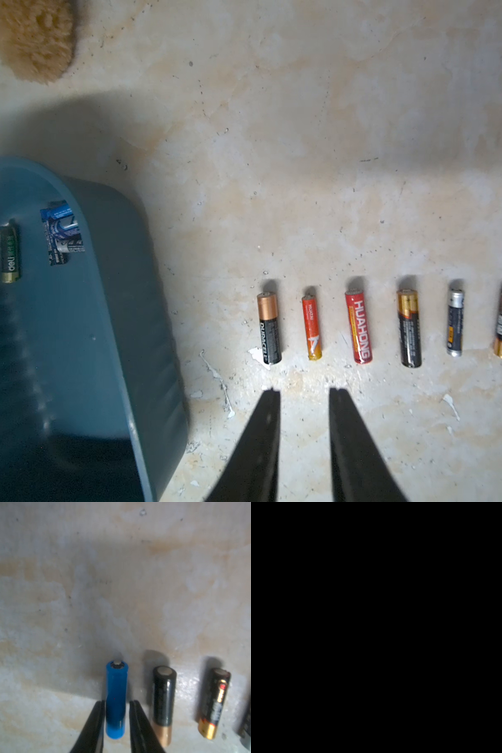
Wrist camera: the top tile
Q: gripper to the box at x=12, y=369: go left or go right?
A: Left
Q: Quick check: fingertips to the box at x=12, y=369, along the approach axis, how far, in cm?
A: 10.4 cm
